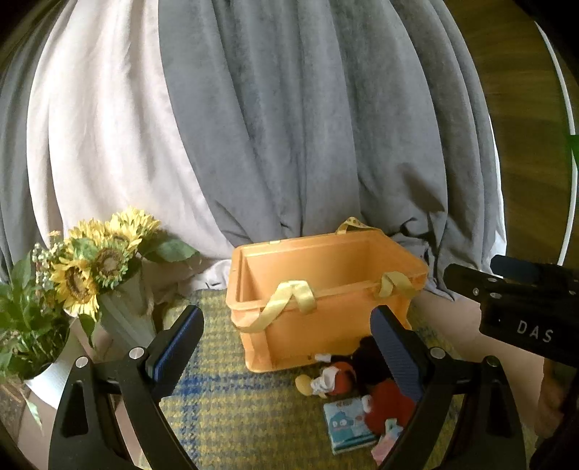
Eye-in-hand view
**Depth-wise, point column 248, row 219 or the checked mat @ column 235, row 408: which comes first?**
It's the checked mat @ column 235, row 408.

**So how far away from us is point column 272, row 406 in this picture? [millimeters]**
It's about 247 mm away.

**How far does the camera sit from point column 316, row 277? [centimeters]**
Its depth is about 45.0 cm.

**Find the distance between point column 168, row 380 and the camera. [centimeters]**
I'd estimate 6.4 cm.

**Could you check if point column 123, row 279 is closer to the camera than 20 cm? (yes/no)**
no

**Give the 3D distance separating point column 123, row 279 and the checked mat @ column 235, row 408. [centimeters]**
Close to 26.3 cm.

